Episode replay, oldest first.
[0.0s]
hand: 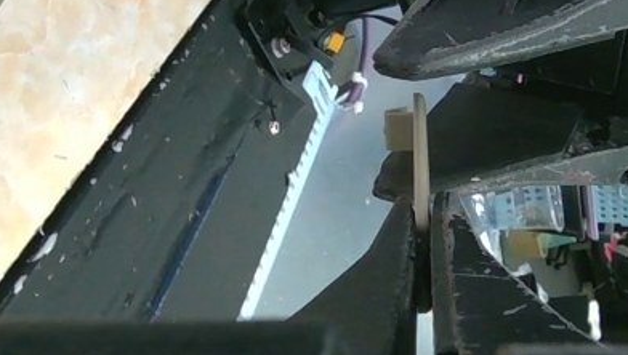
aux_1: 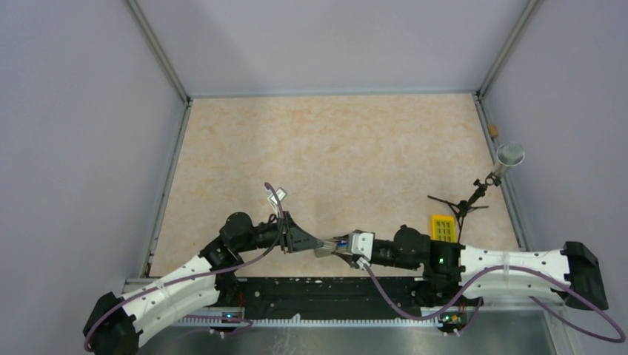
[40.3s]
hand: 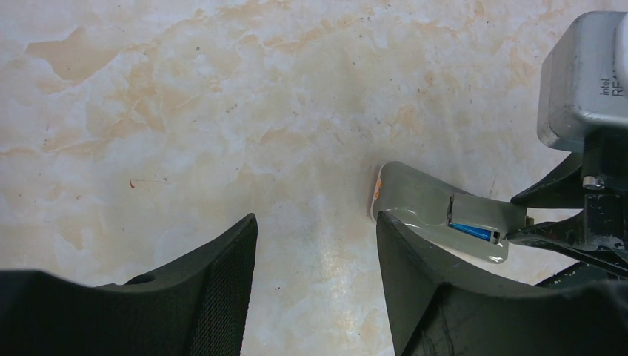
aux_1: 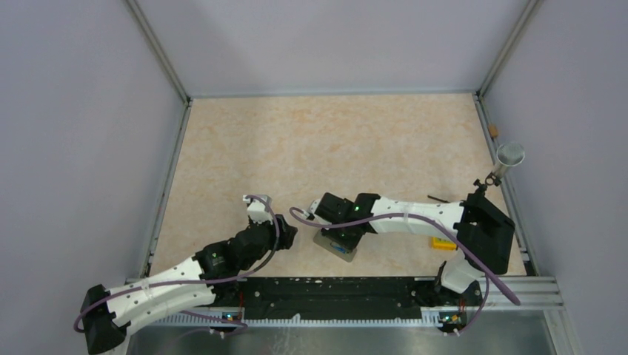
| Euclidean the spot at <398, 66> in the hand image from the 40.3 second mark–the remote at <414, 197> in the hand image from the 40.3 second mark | 11.5 centimeters. |
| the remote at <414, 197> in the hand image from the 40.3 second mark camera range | 23.4 centimeters. |
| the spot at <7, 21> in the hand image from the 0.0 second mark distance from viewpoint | 28.6 centimeters. |
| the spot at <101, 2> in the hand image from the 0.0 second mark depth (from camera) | 33.1 centimeters. |
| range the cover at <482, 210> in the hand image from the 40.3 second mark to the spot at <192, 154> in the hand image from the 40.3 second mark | 21.9 centimeters. |
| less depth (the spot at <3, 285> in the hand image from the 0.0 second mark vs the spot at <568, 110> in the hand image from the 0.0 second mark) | The spot at <568, 110> in the hand image from the 0.0 second mark. |
